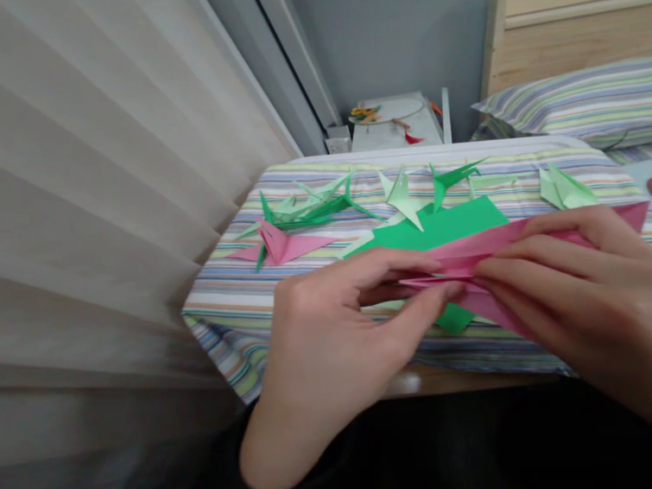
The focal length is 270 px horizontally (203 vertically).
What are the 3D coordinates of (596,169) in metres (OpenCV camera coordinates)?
(0.331, -0.123, 0.264)

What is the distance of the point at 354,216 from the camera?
0.336 metres

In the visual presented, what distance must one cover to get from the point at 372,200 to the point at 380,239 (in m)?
0.084

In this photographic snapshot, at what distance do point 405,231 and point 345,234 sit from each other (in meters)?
0.070

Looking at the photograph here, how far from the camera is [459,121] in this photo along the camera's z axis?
97.4cm

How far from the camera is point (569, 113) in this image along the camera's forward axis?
446mm

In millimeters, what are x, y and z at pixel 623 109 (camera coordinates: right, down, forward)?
(608, -374, 416)

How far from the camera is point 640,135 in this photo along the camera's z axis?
17.52 inches

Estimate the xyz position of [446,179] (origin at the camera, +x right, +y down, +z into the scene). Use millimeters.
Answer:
(146, -107, 309)

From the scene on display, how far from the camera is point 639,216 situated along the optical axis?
0.107 metres

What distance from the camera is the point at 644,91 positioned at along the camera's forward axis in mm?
406

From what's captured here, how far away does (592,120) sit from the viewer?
0.430 m

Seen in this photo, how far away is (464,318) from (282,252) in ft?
0.693

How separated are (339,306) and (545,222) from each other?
12.0 cm

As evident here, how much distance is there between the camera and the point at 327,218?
34.9 cm

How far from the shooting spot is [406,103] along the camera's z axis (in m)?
0.812
